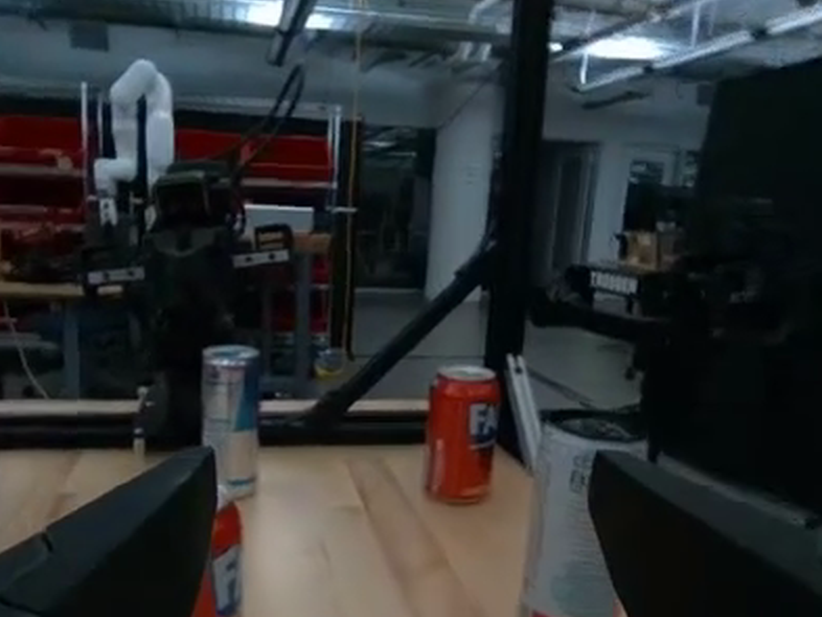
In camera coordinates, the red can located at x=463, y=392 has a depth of 61.6 cm.
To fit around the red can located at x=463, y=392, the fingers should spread 6.2 cm.
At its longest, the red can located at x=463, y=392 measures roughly 12.8 cm.
